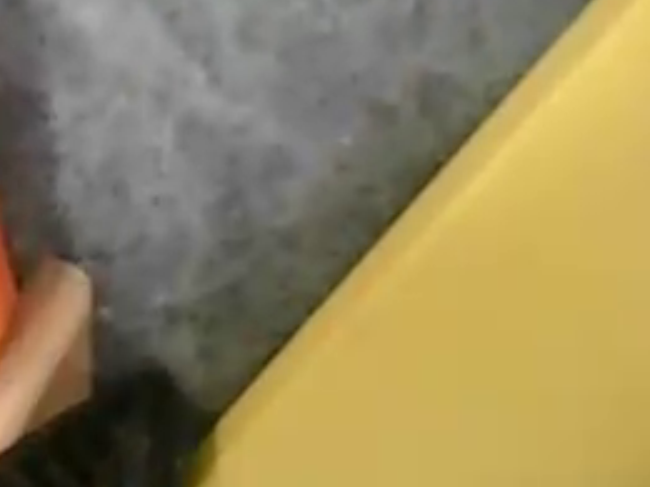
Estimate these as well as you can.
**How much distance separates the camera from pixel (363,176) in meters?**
around 0.107 m

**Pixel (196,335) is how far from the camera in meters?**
around 0.113 m

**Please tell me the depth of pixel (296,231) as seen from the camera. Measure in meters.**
around 0.109 m

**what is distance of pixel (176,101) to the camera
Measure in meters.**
around 0.103 m

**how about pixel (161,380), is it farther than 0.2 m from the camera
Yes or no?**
no

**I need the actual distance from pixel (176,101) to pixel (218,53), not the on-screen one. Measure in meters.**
around 0.006 m

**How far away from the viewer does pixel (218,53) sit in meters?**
around 0.101 m

